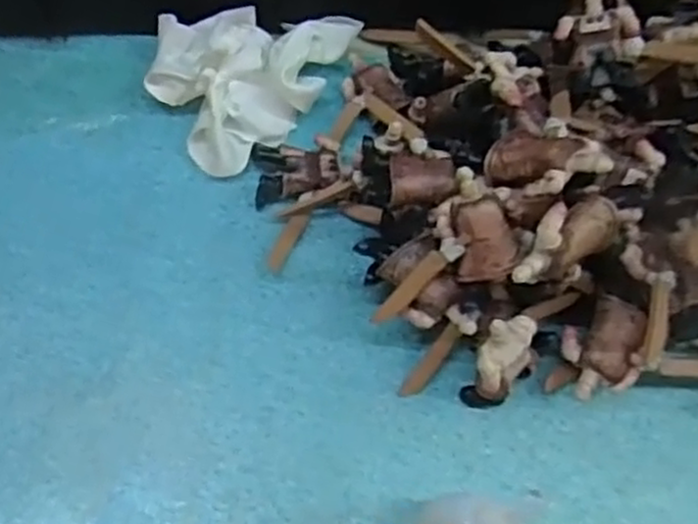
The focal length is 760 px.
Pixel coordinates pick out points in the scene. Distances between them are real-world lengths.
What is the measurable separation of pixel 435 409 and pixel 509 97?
0.150 metres

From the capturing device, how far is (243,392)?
0.369 metres

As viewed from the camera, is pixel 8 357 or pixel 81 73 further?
pixel 81 73

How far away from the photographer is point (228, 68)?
40.3 centimetres

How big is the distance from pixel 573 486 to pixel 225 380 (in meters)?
0.166

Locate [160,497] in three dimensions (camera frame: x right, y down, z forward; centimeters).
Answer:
(-8.7, 10.8, 34.1)

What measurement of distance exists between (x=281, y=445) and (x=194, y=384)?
0.050m

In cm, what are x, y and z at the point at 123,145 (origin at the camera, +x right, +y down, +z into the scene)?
(-12.9, -6.6, 41.4)

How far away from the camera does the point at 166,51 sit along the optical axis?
417 millimetres

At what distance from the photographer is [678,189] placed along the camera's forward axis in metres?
0.363

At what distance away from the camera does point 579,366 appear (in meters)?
0.384

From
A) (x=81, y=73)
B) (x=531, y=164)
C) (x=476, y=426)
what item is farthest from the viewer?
(x=81, y=73)

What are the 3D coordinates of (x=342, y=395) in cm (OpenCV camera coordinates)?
(-0.5, 6.4, 37.7)

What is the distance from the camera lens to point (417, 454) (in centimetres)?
37.3

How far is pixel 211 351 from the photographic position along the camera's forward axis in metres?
0.373

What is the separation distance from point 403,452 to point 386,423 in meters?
0.015

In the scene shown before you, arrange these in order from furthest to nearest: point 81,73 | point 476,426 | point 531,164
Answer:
1. point 81,73
2. point 476,426
3. point 531,164

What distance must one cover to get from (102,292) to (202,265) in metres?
0.054

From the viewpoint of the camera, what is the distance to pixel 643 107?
1.447 feet

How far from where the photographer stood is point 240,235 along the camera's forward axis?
0.403 m

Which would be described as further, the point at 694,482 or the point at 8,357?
the point at 694,482

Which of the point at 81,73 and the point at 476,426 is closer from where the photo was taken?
the point at 476,426

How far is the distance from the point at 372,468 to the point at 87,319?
155 mm
